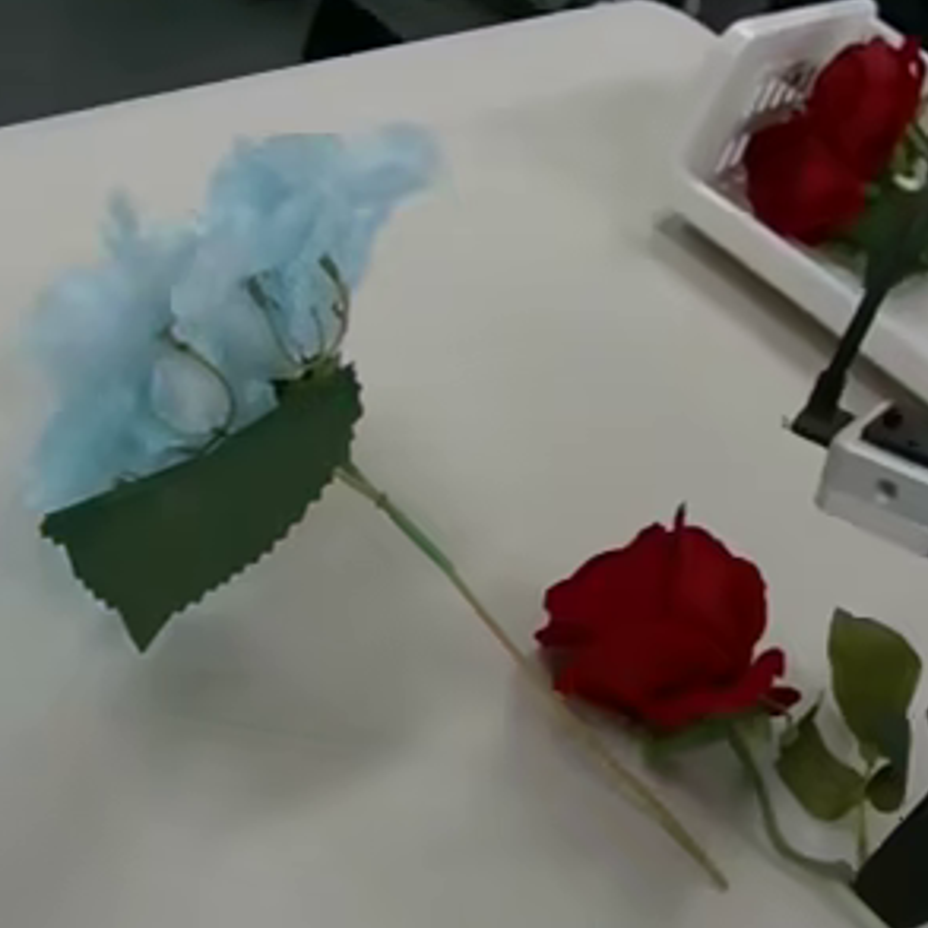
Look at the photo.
Input: Jaw opening for the red rose located at 663,619, in mm? Answer in JSON.
Output: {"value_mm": 83}
Input: What's the z-distance of the red rose located at 663,619 from the camera, in mm? Answer in JSON.
Output: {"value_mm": 413}
